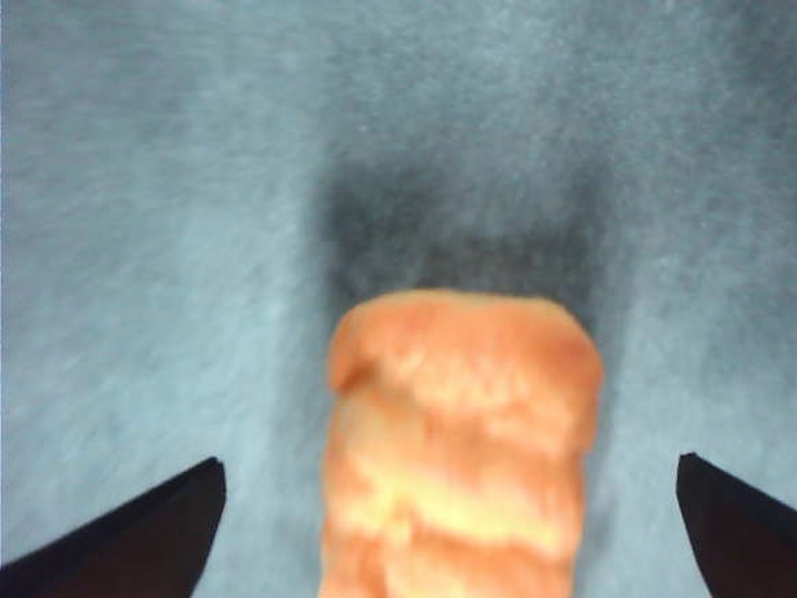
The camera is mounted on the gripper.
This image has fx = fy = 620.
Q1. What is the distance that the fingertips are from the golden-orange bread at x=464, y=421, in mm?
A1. 12 millimetres

